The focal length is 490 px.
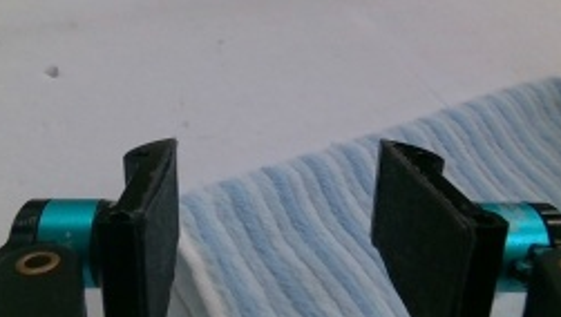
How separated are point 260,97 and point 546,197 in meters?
0.149

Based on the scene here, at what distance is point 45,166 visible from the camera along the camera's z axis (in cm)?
16.1

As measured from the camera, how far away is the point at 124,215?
7.1cm

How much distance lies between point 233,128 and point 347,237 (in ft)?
0.211

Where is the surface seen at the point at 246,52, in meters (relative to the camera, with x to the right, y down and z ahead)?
(-0.017, -0.053, 0.241)

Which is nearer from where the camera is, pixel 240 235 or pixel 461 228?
pixel 461 228

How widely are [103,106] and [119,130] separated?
0.047 feet

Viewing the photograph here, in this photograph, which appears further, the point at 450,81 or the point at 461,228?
the point at 450,81

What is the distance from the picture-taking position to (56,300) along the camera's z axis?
5.7 cm

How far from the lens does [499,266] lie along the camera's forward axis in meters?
0.076

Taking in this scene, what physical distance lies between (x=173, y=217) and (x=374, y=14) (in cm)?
25.5

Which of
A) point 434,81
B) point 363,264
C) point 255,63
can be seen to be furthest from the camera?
point 434,81

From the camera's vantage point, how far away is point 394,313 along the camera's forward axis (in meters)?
0.175

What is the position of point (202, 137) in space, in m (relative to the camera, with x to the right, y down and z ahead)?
(-0.032, -0.009, 0.195)

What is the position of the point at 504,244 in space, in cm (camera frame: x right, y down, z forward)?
(3.3, 1.3, 7.5)

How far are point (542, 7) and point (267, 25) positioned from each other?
10.76 inches

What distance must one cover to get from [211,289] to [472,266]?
0.099 m

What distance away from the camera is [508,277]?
0.080 metres

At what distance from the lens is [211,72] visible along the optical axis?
0.222 metres

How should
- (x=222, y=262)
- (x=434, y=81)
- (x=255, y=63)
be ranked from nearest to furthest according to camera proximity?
(x=222, y=262) < (x=255, y=63) < (x=434, y=81)

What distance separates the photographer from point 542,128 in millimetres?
291

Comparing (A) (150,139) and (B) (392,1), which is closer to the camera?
(A) (150,139)

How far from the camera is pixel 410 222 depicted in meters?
0.093
